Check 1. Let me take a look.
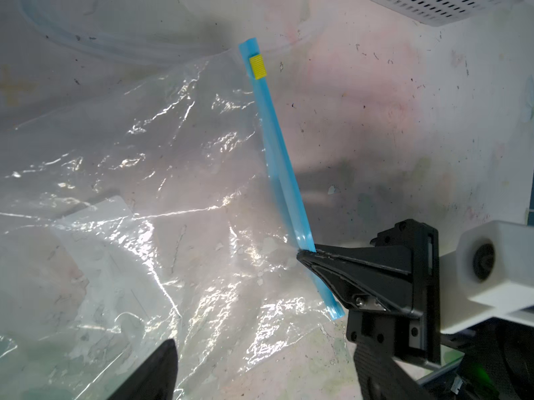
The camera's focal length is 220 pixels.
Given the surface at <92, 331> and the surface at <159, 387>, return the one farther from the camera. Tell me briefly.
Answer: The surface at <92, 331>, I'd say.
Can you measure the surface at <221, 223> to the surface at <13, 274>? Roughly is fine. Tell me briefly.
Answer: Close to 16 cm.
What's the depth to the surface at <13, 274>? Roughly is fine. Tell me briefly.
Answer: It's about 16 cm away.
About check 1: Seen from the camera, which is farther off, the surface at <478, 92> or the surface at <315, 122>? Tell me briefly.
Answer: Looks like the surface at <478, 92>.
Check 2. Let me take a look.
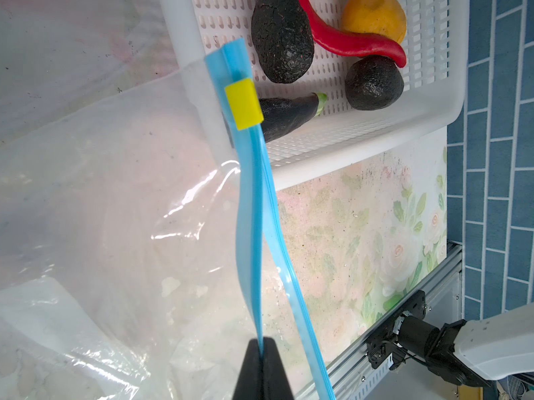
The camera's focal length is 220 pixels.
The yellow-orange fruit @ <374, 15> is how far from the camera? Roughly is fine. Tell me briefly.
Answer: I'd estimate 26 cm.
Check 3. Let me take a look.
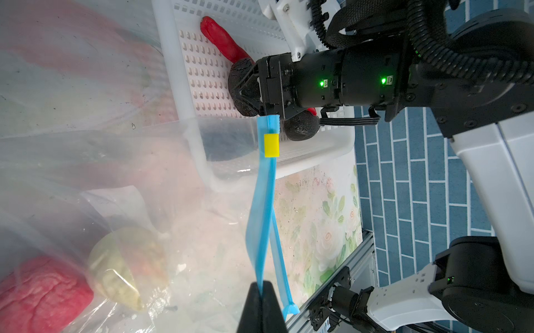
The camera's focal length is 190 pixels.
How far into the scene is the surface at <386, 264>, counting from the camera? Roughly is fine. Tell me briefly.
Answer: I'd say 72 cm.
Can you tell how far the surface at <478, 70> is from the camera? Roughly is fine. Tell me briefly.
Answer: I'd estimate 11 cm.
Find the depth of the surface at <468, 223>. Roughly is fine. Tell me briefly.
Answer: Estimated at 52 cm.
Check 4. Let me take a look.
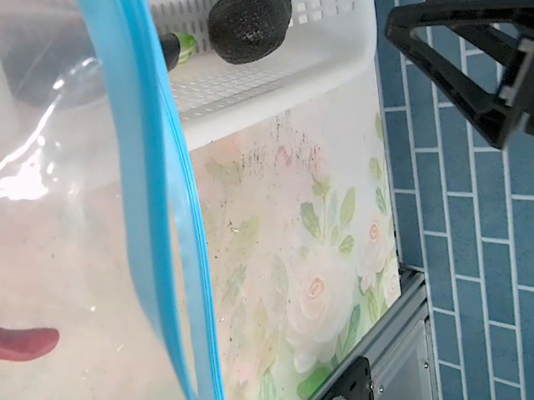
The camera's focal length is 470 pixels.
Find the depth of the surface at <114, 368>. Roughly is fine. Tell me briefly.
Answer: Looks like 35 cm.
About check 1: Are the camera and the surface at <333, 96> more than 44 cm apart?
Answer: no
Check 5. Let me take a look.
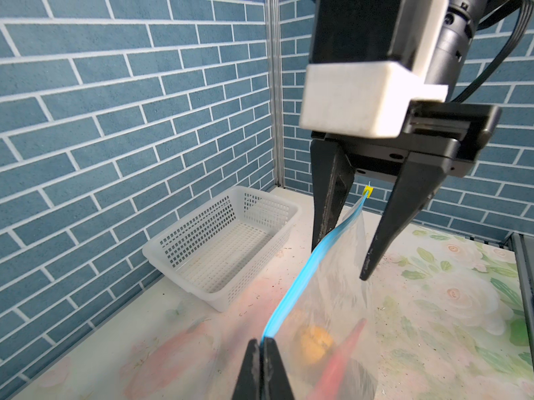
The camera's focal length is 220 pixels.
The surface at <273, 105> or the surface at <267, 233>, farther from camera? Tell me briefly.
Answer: The surface at <273, 105> lies farther out.
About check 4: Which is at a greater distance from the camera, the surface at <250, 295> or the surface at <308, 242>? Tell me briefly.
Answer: The surface at <308, 242>.
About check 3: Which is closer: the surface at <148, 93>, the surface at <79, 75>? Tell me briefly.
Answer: The surface at <79, 75>, by the look of it.
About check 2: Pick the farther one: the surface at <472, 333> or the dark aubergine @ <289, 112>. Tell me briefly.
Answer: The surface at <472, 333>.
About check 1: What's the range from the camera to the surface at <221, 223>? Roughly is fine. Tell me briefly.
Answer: Depth: 22 cm.
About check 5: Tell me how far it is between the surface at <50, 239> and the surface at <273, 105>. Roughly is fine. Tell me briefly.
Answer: Approximately 72 cm.
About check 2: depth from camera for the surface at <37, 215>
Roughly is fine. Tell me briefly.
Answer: Approximately 17 cm.
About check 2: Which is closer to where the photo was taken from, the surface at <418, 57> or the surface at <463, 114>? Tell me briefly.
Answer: That's the surface at <418, 57>.
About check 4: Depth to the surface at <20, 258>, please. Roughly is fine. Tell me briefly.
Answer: 28 cm.
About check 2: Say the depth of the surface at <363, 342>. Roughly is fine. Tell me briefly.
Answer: Somewhere near 42 cm.
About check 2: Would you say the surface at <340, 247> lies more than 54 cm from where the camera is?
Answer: no
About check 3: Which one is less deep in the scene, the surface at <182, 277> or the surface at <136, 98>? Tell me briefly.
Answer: The closer one is the surface at <136, 98>.
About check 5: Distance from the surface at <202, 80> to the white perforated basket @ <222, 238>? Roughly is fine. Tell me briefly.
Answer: I'd say 41 cm.
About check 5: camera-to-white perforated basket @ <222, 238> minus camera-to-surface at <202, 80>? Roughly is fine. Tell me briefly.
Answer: Around 10 cm, I think.
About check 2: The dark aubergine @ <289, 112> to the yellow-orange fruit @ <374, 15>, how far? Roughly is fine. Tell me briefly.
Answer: That's roughly 14 cm.
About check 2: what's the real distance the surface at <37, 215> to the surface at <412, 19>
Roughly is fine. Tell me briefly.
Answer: ~44 cm
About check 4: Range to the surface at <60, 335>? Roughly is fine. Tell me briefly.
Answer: Around 31 cm.
